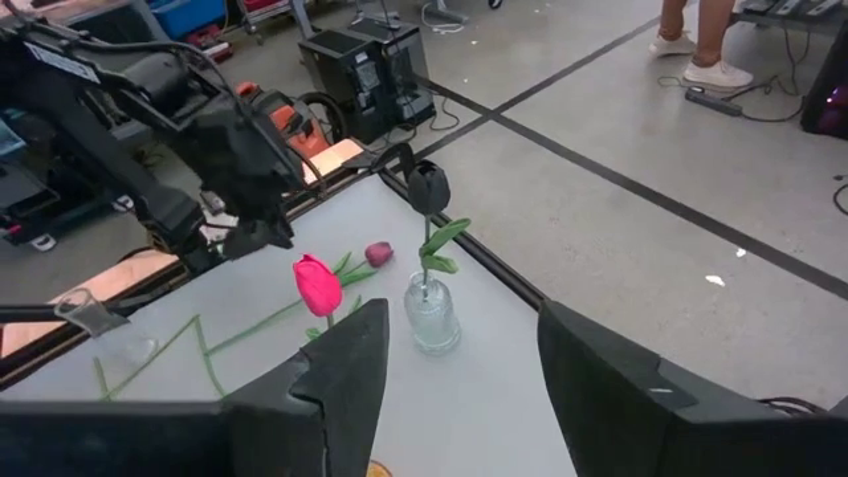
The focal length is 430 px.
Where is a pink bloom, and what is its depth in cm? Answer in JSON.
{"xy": [319, 286], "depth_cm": 29.3}
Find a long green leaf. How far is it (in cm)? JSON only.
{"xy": [443, 236], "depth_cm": 39.5}
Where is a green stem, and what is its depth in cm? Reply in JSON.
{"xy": [199, 326], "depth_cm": 68.3}
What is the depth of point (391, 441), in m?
0.509
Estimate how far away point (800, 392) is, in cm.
122.5
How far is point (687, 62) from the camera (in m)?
2.522
